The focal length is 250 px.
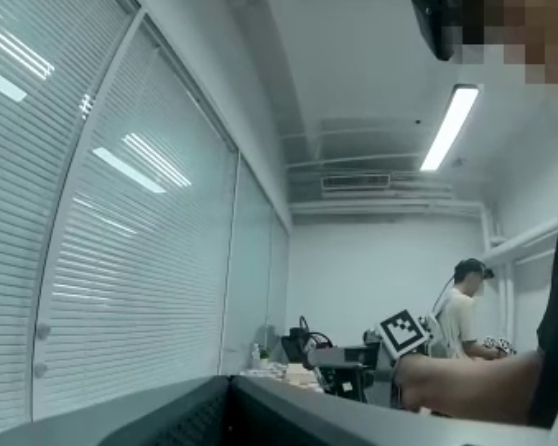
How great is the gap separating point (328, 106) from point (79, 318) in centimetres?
369.0

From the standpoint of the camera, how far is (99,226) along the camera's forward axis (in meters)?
0.68

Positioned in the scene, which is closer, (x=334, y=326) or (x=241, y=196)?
(x=241, y=196)

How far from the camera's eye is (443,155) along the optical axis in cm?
309.1

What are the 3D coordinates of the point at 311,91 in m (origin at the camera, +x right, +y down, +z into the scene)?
(0.471, -1.744, 3.216)

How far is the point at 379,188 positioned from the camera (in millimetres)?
4542

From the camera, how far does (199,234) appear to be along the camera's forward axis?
4.484 ft

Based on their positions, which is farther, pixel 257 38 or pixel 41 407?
pixel 257 38

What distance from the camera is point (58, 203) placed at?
1.743ft

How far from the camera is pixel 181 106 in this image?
4.122ft

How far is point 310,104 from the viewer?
3.42 m

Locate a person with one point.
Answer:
(469, 306)

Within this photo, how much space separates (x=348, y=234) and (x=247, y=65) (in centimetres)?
324.9

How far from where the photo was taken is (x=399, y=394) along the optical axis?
305 mm

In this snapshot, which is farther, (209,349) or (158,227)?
(209,349)

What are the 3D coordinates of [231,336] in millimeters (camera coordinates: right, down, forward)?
(-339, 849, 1703)

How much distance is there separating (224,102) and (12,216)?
1.70 metres

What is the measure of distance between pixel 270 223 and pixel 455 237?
3738 mm
